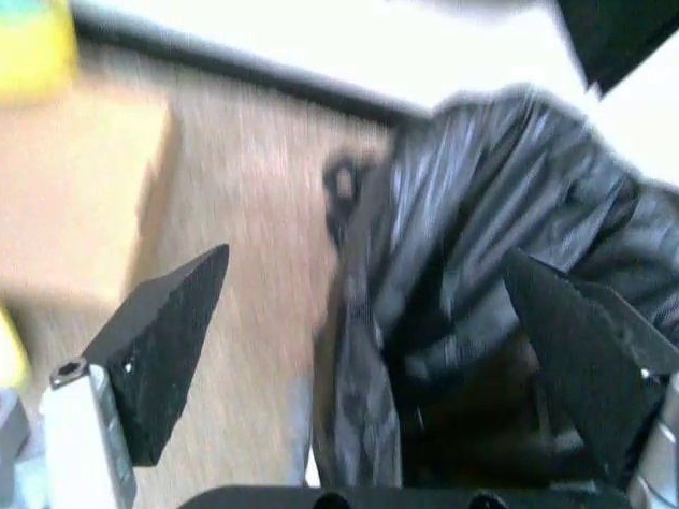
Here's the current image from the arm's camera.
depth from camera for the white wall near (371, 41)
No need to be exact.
Depth: 415 millimeters.
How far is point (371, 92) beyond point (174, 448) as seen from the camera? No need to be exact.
115 millimeters behind.
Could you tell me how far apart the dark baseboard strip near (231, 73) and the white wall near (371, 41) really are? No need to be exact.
188 millimeters
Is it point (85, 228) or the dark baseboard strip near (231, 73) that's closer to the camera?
That's point (85, 228).
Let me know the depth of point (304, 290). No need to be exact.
449 millimeters or so.
